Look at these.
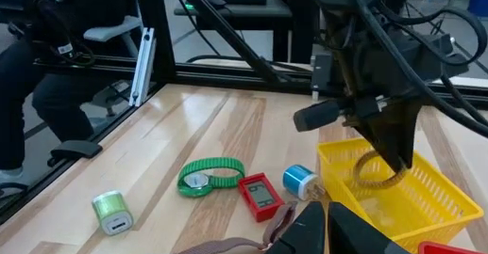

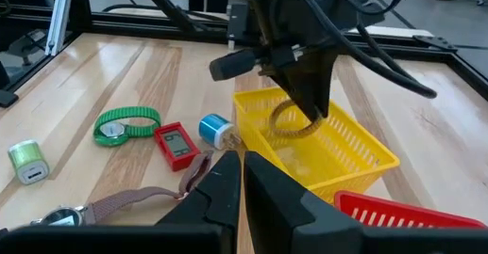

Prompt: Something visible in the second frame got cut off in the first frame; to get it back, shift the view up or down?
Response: Down

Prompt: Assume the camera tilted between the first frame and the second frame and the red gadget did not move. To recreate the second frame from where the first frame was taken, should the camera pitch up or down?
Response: Down

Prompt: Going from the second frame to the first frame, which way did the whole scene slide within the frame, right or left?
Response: Right

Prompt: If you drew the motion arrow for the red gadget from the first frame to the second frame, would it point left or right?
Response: Left

